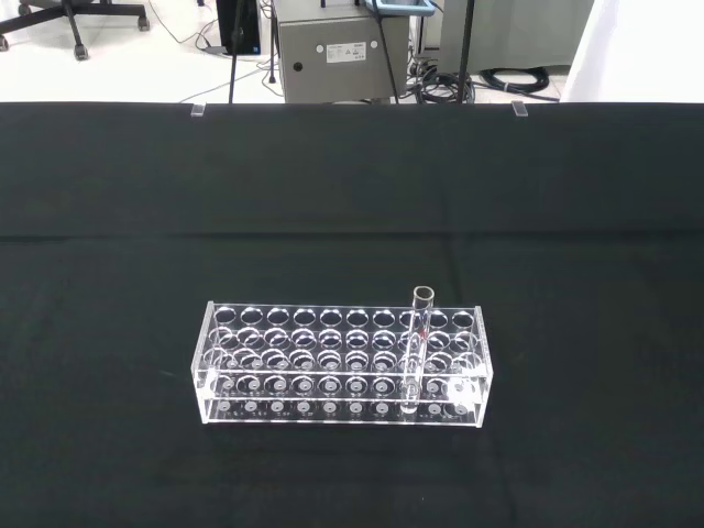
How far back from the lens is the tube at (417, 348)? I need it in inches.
22.5 inches.

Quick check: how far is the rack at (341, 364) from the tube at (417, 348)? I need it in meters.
0.071 meters.

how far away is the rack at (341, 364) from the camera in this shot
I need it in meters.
0.594 meters.

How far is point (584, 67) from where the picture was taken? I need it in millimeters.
1905 millimeters.

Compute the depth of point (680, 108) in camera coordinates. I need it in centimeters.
109.6 centimeters.

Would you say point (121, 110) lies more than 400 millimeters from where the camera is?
Yes.

